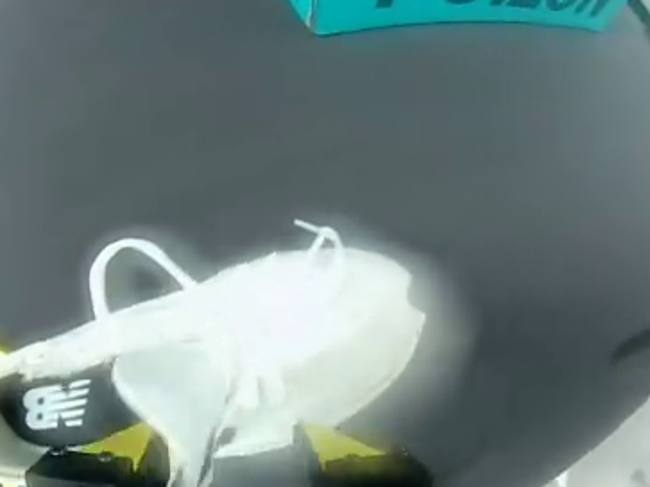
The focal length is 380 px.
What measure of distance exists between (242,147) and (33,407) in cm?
22.1

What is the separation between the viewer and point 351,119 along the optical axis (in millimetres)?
256

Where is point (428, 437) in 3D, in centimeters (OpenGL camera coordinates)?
(7.7, -12.7, -22.7)

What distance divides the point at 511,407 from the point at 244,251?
22.3 cm

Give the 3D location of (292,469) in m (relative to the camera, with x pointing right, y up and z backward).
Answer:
(-0.015, -0.146, -0.214)

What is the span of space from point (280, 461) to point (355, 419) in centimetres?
5.6

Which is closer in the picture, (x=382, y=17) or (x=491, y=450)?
(x=491, y=450)

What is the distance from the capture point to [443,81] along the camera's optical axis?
0.272 m

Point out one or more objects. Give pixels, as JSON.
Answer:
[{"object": "tongue", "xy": [179, 407]}]

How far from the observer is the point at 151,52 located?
9.88 inches

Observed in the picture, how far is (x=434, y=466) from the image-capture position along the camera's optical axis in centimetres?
22.4

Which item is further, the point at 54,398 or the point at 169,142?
the point at 169,142

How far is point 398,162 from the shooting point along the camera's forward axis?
0.835 ft

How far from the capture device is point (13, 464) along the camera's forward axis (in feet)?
0.444

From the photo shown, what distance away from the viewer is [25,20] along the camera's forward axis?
0.249 m

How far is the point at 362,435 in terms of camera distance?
0.728 ft

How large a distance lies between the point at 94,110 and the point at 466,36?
12.51 inches

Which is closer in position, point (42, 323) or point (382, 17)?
point (42, 323)
